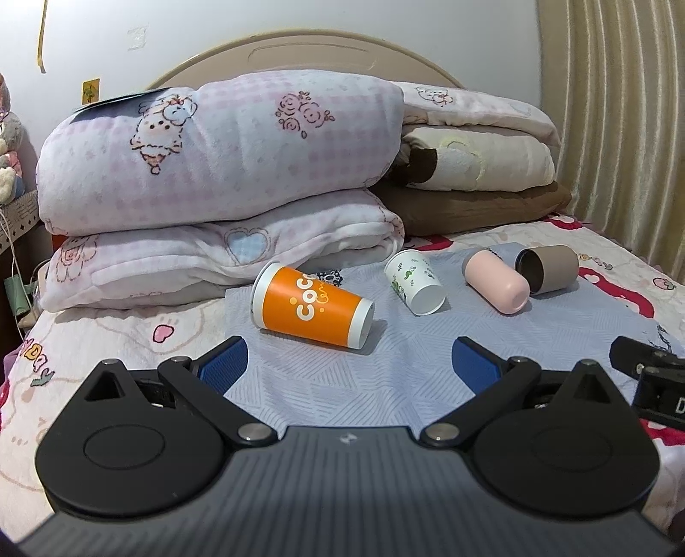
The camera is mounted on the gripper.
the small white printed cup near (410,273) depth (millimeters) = 431
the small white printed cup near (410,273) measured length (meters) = 0.101
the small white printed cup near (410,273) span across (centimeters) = 5.9
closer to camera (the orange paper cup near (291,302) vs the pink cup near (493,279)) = orange paper cup
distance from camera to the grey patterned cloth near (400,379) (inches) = 12.6
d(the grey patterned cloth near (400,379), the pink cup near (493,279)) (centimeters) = 21.5
